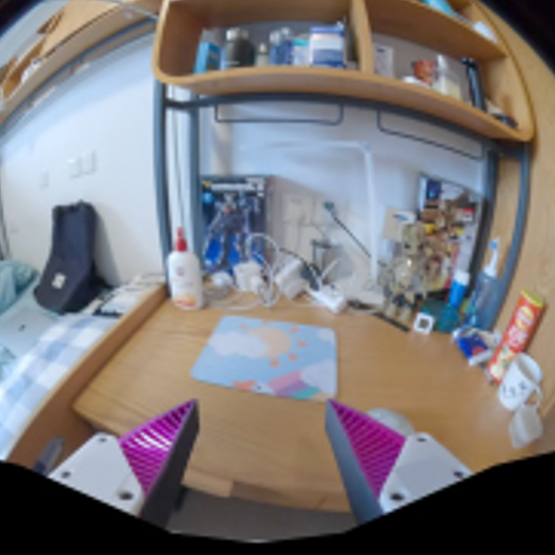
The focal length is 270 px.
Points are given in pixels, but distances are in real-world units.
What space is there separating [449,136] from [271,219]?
604 mm

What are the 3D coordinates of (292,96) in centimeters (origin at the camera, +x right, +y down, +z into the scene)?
(4.2, -41.2, 50.5)

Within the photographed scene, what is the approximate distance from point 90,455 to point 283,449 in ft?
1.05

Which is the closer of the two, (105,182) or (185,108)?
(185,108)

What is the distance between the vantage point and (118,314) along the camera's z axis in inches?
30.22

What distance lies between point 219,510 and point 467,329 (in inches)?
42.90

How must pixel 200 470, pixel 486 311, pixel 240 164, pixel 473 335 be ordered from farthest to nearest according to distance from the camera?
pixel 240 164, pixel 486 311, pixel 473 335, pixel 200 470

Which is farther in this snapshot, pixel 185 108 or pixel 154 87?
pixel 185 108

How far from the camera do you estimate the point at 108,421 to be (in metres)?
0.33

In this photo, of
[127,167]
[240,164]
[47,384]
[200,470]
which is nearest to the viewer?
[200,470]

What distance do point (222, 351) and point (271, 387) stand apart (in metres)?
0.14

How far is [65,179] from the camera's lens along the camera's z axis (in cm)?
84.9

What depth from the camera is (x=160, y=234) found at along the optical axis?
609mm

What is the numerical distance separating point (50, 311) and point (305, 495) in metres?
1.09

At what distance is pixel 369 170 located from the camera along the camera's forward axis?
0.60 m

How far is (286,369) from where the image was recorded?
473 millimetres

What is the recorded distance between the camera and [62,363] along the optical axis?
45.4 centimetres

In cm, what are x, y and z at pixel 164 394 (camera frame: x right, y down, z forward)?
(-19.2, 19.7, 39.8)

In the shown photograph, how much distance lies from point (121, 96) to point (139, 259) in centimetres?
66.2

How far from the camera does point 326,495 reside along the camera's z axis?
0.27 m

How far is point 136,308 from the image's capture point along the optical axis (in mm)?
570

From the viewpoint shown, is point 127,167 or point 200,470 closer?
point 200,470

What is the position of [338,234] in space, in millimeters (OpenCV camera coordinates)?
(177, -125, 757)
